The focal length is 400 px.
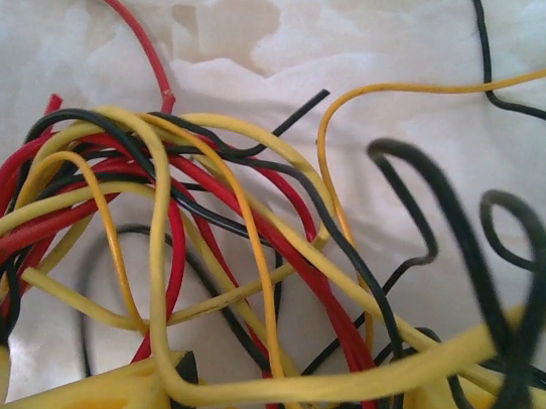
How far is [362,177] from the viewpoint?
0.358 feet

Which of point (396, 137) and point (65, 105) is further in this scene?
point (65, 105)

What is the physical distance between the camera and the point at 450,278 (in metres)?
0.097

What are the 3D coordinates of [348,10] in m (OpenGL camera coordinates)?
(0.023, 0.059, -0.123)

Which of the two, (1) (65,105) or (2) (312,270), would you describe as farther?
(1) (65,105)

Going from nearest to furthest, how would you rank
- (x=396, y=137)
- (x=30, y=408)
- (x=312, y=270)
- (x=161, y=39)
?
(x=30, y=408)
(x=312, y=270)
(x=396, y=137)
(x=161, y=39)

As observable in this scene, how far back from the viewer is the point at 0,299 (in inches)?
3.37

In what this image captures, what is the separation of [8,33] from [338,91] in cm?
13.1

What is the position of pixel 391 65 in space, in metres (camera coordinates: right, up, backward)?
(0.034, 0.040, -0.115)

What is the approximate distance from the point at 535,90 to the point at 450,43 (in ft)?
0.086

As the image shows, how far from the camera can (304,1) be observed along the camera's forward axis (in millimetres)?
127

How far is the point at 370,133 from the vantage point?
112 mm

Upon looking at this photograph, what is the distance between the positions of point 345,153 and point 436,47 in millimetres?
40

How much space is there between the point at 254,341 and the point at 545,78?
0.105 metres

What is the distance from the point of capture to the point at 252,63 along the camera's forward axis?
12.7cm

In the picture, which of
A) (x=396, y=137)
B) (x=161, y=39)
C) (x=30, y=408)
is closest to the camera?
(x=30, y=408)

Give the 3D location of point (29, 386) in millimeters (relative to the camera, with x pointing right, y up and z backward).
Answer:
(-74, -55, -120)

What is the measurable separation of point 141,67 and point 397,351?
11.9cm

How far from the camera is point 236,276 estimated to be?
0.366 feet

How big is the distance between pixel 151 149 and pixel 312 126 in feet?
0.160

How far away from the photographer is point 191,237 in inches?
4.14

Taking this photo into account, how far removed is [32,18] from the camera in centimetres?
15.6

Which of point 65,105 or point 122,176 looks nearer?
point 122,176
